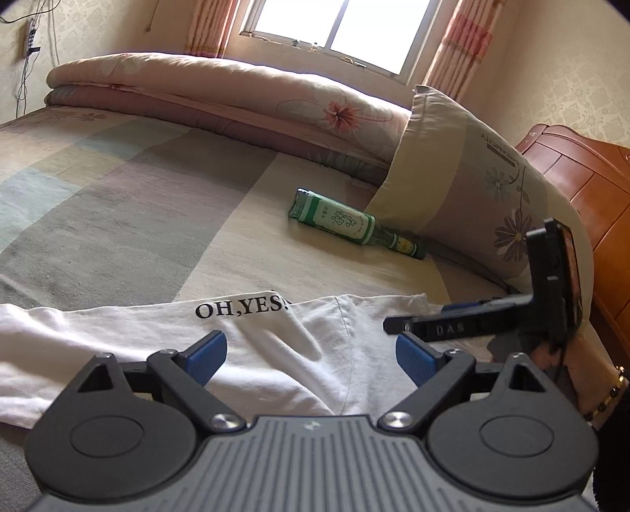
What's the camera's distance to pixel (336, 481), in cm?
4.3 cm
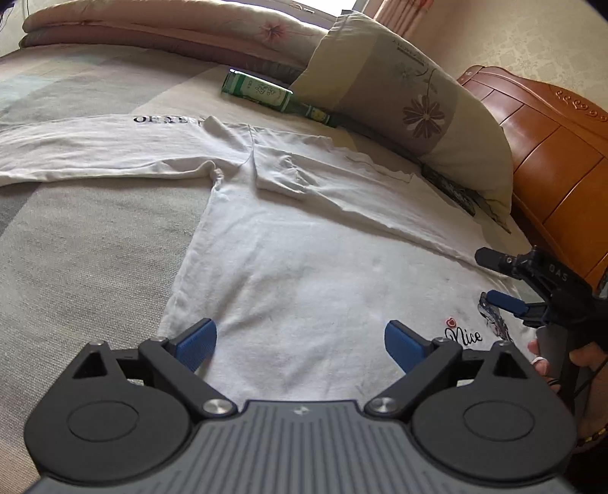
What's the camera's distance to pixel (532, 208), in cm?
75.3 cm
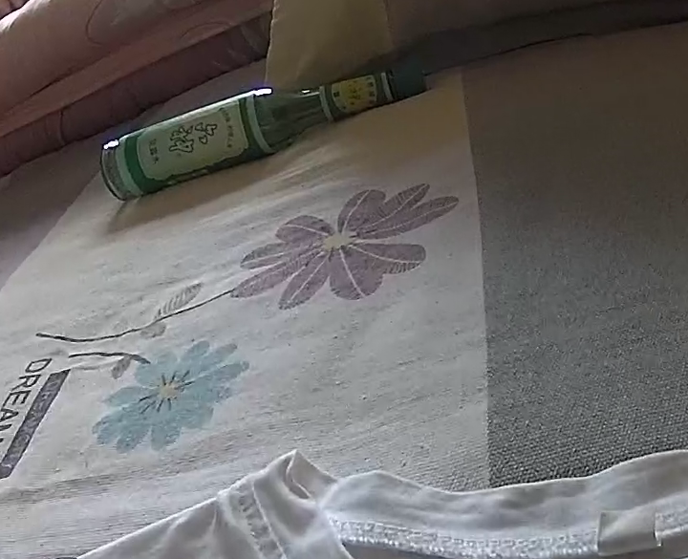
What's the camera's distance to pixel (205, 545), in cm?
19.7 cm
